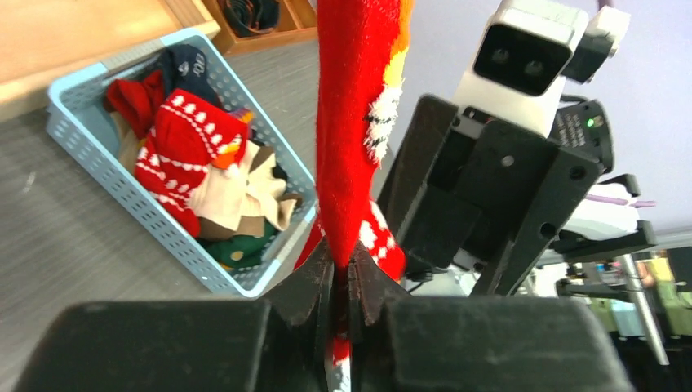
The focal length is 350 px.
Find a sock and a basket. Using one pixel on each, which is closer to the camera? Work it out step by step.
Sock: pixel (193, 132), depth ≈ 40.1 cm
Basket: pixel (80, 126), depth ≈ 32.5 cm
Comparison: 32.5 < 40.1
Closer: basket
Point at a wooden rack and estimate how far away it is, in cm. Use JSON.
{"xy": [296, 28], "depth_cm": 67.7}
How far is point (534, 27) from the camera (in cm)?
16.4
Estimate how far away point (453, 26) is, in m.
0.728
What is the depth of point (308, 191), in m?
0.549
